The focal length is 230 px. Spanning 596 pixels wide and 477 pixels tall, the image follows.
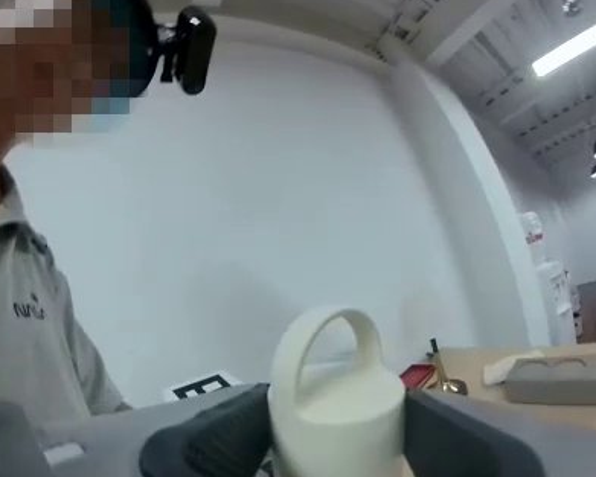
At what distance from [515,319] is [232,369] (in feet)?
4.548

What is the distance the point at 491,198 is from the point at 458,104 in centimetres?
87.5

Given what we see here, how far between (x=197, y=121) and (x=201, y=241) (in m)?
0.485

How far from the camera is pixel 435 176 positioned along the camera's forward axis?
1273mm

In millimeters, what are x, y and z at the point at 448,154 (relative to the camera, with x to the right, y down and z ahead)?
(874, -533, 1189)

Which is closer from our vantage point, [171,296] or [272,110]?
[171,296]

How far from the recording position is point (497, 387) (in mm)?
391

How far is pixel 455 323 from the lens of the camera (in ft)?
3.083

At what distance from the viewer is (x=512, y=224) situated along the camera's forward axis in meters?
1.078

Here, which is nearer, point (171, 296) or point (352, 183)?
point (171, 296)

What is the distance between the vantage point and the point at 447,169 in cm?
120.4

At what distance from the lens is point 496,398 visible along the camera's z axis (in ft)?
1.166

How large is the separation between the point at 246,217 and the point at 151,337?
45.3cm

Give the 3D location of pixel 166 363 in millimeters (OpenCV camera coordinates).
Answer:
(-366, 321, 536)

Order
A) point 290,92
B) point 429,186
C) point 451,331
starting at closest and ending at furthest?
point 451,331, point 290,92, point 429,186

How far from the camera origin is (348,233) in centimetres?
88.3

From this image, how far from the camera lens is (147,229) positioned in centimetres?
64.4
